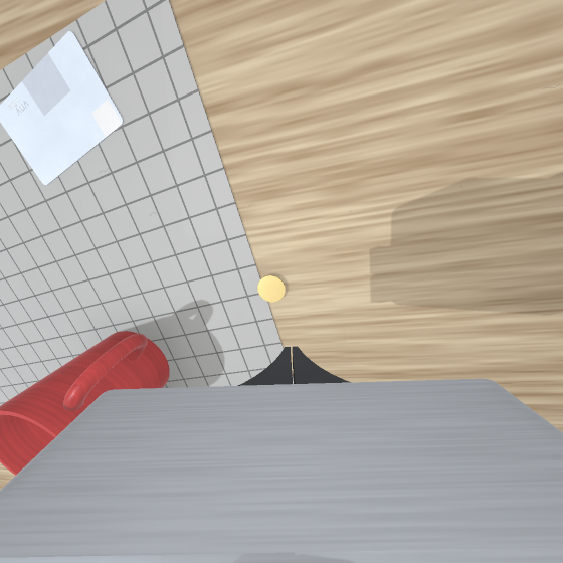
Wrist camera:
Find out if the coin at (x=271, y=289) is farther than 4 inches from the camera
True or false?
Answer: True
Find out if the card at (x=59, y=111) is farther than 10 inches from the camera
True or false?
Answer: False
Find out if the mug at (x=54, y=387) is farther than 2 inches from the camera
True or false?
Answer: True
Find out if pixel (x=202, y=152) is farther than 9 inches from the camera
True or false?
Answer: False
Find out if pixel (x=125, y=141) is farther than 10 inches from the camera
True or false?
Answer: False
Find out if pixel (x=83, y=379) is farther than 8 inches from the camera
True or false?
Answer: False
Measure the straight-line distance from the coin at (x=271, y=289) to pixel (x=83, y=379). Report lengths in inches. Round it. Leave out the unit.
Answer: 5
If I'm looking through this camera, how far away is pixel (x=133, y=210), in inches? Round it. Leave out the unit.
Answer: 7
